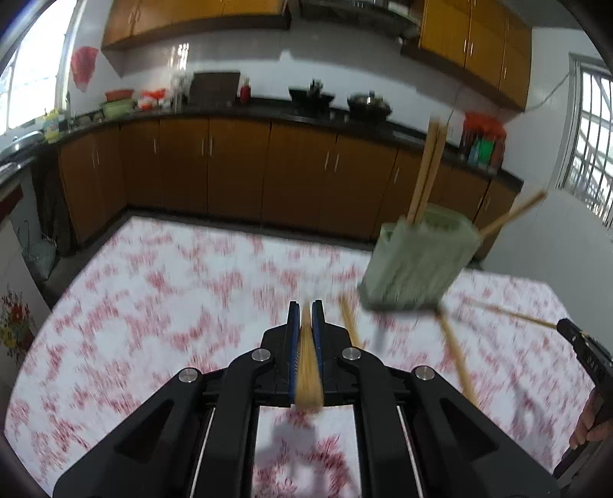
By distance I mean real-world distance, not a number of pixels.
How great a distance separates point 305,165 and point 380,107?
62.2 centimetres

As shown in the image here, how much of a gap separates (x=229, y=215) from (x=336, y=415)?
1487 millimetres

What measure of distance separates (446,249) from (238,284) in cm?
26.9

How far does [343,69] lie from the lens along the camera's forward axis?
138.8cm

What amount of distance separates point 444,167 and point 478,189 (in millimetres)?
353

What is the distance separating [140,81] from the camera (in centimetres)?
133.7

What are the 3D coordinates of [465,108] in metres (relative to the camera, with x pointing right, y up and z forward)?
(1.399, 1.223, 1.440)

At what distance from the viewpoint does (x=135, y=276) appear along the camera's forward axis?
0.274 metres

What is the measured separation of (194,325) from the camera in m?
0.242

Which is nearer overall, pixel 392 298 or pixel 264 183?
pixel 392 298

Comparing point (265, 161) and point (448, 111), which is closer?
point (265, 161)

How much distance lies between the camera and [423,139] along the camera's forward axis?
5.407ft

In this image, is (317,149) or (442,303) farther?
(317,149)

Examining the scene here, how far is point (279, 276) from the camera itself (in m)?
0.338

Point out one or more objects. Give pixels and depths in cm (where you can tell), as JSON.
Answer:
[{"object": "green perforated utensil holder", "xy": [418, 264], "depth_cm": 25.8}, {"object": "floral tablecloth", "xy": [153, 307], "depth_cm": 24.6}, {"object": "wooden chopstick", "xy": [307, 360]}]

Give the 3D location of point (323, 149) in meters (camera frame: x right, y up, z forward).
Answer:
(0.105, 0.560, 1.258)

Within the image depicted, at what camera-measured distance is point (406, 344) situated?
27.0 centimetres

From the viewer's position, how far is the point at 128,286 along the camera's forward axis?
25.8 cm
